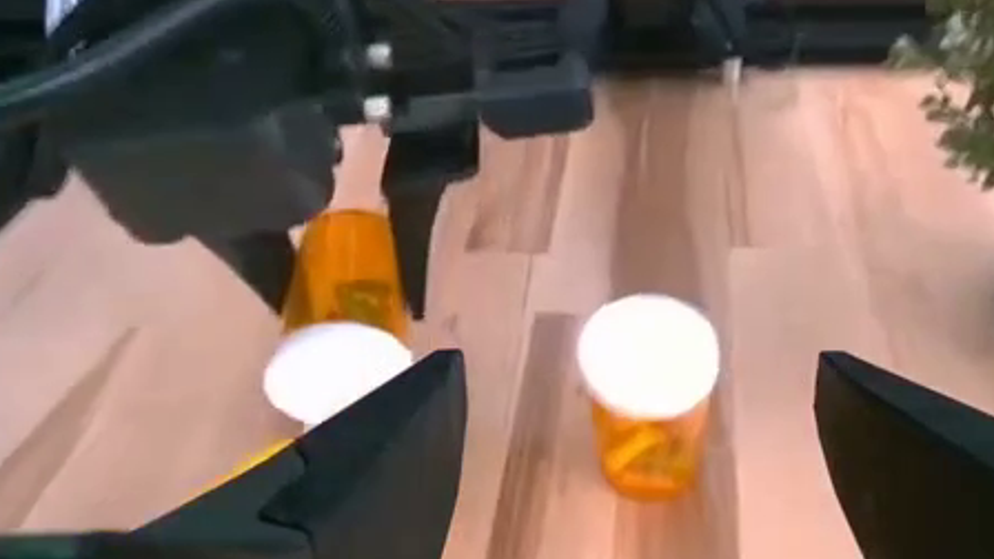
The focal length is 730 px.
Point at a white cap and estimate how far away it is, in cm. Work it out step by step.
Pixel: (646, 351)
Edges: (577, 357), (717, 357)
Size in pixels = 717 - 577 = 140 px
True size ~ 4.4 cm
Depth = focal length * true size / size in pixels = 730 * 4.4 / 140 = 22.9 cm
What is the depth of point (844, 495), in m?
0.10
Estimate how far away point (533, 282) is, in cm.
34.7
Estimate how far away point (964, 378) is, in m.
0.29
